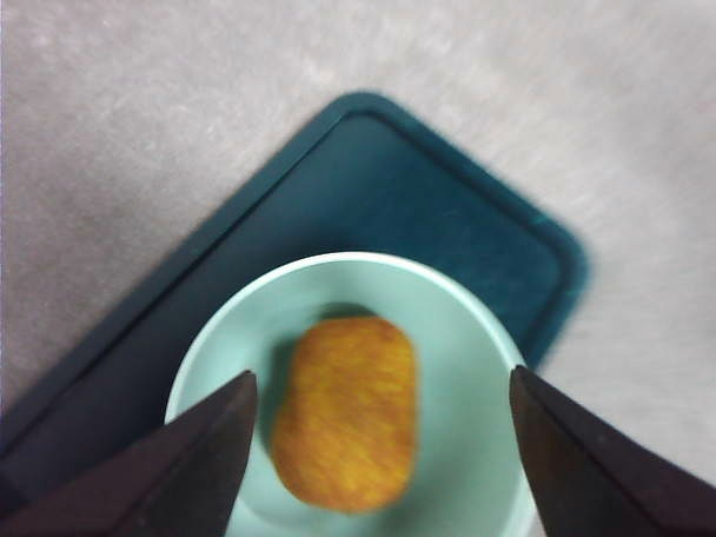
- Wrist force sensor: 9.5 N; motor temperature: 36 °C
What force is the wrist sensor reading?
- The wrist force sensor reads 9.5 N.
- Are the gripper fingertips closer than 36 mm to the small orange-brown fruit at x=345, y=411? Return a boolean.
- False
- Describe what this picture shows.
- Two dark gripper fingers are over a pale green bowl holding an orange-brown lump, with a dark teal tray beneath it on a grey surface.
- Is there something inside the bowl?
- Yes, there is an orange-brown lump in the bowl.
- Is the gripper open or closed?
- It is open.
